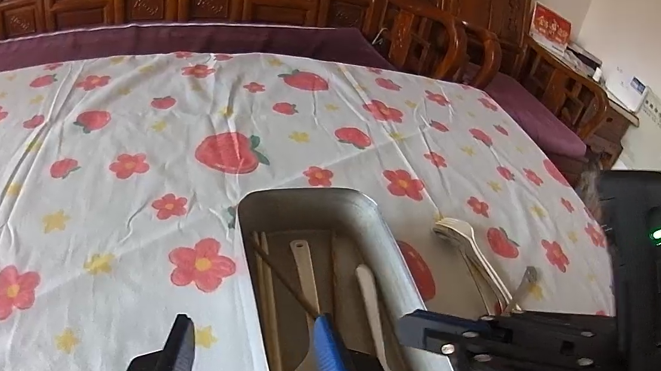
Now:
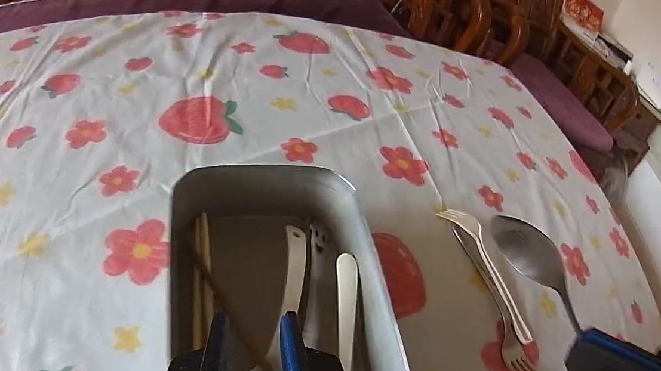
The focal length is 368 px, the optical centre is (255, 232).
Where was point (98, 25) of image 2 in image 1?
[114, 65]
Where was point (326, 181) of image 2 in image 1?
[352, 199]
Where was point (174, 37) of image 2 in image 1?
[190, 77]
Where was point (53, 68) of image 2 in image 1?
[81, 105]
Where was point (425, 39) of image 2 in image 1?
[407, 68]
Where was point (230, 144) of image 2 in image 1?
[261, 173]
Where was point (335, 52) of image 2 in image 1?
[333, 88]
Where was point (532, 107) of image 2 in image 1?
[507, 125]
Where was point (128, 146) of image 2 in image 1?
[172, 176]
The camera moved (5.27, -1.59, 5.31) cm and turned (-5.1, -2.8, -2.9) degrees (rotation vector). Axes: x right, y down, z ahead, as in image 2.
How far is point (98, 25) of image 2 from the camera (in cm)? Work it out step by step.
Same point in image 1: (114, 65)
Lens distortion: too large to triangulate
Depth ≈ 48.1 cm
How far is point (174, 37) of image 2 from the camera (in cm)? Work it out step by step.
Same point in image 1: (190, 77)
Lens distortion: too large to triangulate
Depth ≈ 46.1 cm
